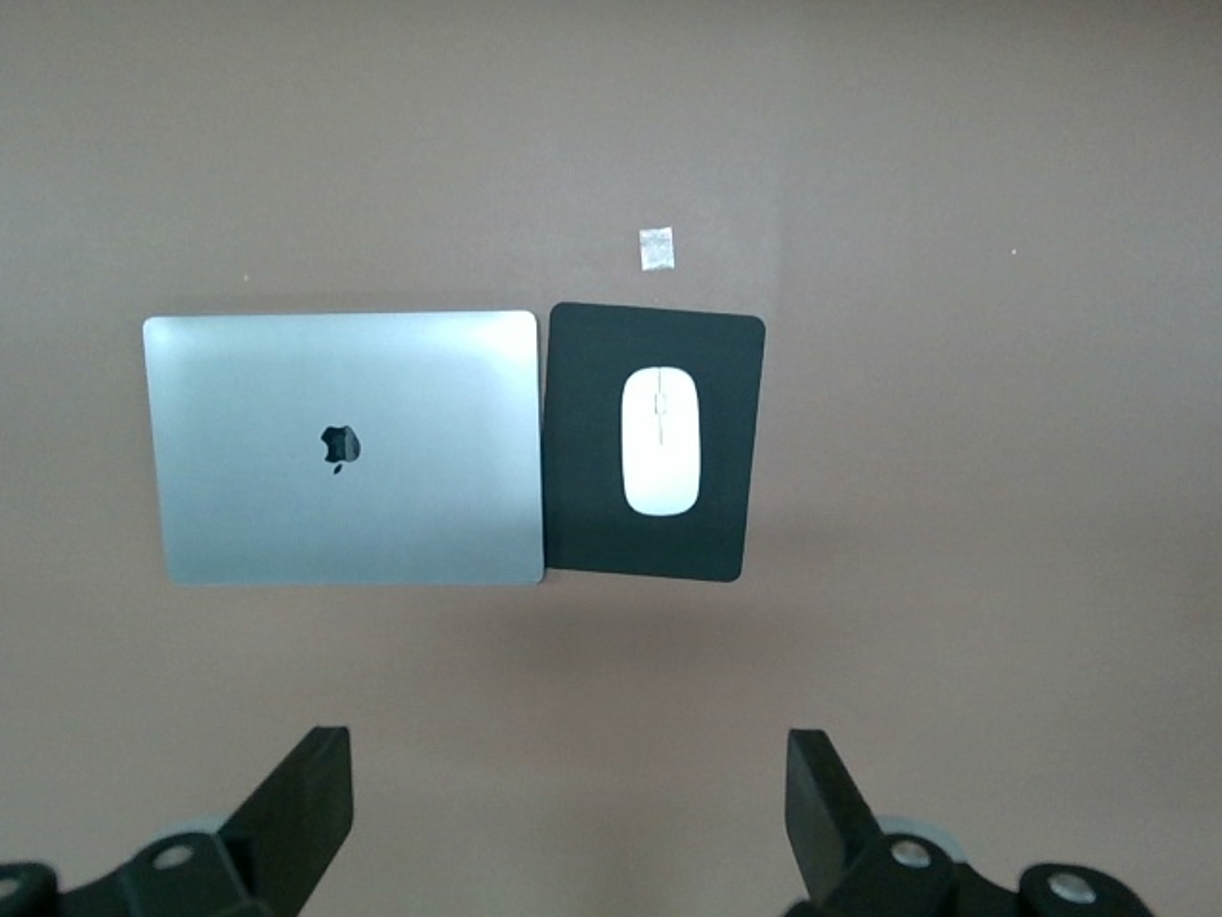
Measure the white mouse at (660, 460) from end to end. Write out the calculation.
Real size ≈ 11.4 cm
Opposite edges: (660, 367), (660, 514)
Size in pixels = 514 - 367 = 147 px
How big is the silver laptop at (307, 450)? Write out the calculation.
Real size ≈ 30.2 cm
Opposite edges: (155, 453), (539, 446)
Size in pixels = √((539 - 155)² + (453 - 446)²) = 384 px
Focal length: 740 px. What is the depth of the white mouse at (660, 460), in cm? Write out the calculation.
Depth = focal length × real size / size in pixels = 740 × 11.4 / 147 = 57.4 cm
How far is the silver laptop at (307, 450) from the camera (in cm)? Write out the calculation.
Depth = focal length × real size / size in pixels = 740 × 30.2 / 384 = 58.2 cm
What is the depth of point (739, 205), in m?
0.55
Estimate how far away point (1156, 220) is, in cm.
54.1
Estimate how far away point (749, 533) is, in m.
0.58
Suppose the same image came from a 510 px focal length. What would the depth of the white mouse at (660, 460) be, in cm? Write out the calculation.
Depth = focal length × real size / size in pixels = 510 × 11.4 / 147 = 39.6 cm
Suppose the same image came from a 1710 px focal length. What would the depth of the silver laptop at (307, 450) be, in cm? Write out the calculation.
Depth = focal length × real size / size in pixels = 1710 × 30.2 / 384 = 134.5 cm
